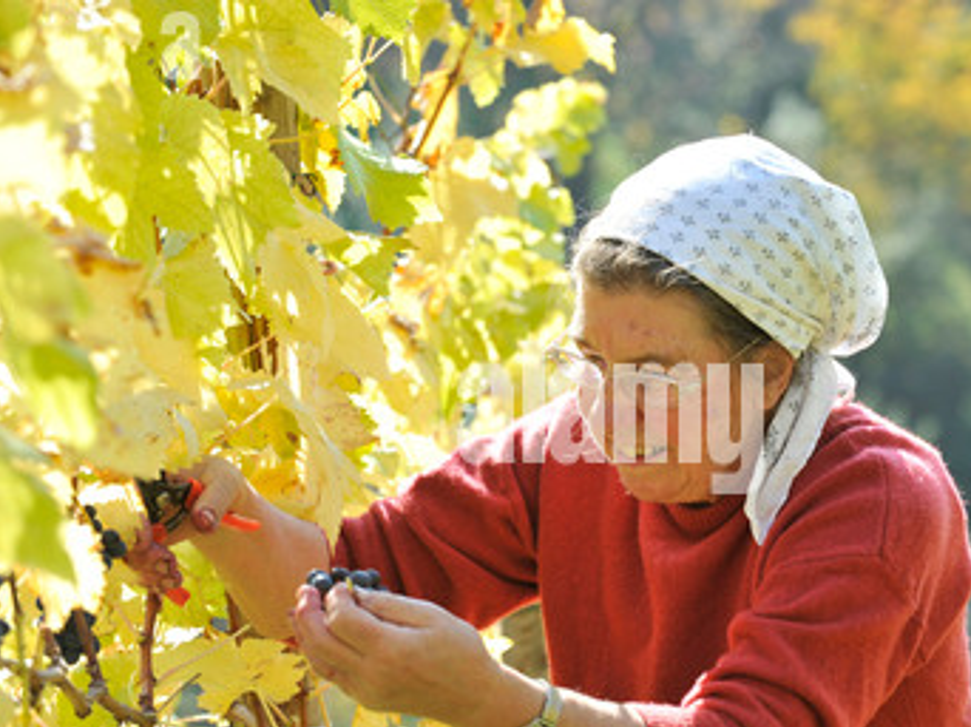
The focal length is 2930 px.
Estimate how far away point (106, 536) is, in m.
1.456
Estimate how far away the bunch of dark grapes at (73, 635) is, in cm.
146.7
